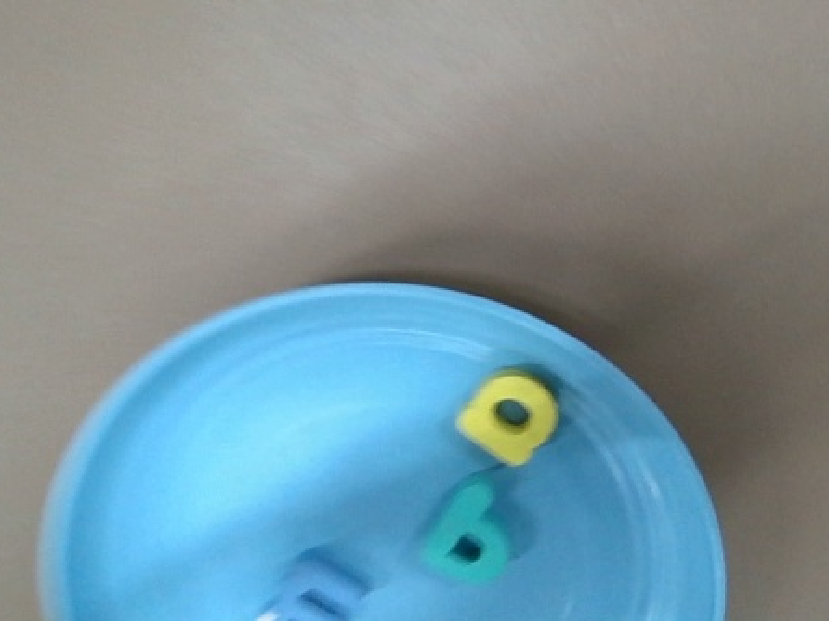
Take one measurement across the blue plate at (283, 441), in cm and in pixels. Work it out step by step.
Real size ≈ 19.3 cm
Edges: (41, 551), (720, 551)
Apparent size = 720 - 41 = 679 px
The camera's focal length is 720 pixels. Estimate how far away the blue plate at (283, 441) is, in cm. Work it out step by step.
Distance = focal length · real size / apparent size = 720 · 19.3 / 679 = 20.5 cm
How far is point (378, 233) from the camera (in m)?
0.20
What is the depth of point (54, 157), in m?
0.20
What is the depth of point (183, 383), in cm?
20.0
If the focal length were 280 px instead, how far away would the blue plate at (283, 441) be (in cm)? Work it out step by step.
Distance = focal length · real size / apparent size = 280 · 19.3 / 679 = 8.0 cm
